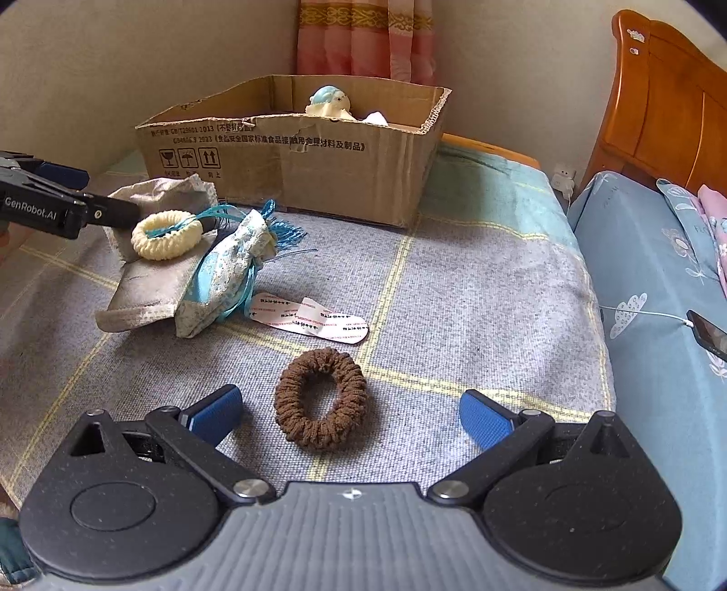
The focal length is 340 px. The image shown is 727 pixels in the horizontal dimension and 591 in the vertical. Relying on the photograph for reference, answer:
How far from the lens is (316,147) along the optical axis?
204 mm

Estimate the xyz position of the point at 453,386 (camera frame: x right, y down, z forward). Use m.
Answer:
(0.049, 0.036, 0.156)

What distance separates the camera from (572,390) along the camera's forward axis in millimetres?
153

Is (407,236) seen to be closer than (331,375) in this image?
No

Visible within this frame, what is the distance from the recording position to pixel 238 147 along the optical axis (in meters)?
0.217

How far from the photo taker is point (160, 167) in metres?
0.246

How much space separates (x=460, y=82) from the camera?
0.893m

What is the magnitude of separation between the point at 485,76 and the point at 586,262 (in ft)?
2.221

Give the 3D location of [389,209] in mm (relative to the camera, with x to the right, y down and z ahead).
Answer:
(25, -71, 224)

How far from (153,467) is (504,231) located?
0.873 ft

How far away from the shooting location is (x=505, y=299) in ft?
0.639

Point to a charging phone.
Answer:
(708, 338)

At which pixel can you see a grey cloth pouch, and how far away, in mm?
[149, 290], 152 mm

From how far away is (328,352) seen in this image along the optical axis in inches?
6.02

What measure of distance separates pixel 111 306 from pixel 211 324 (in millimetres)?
60

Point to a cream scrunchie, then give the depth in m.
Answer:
[168,239], 0.162 m

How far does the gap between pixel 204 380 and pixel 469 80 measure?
3.856 feet

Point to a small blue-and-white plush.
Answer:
[327,102]

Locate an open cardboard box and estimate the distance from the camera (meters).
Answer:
(317, 177), 0.221 meters

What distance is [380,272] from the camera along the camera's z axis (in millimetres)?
211

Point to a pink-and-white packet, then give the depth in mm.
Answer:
(313, 321), 181 mm

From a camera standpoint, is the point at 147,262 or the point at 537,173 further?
the point at 537,173

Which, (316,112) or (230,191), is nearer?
(230,191)
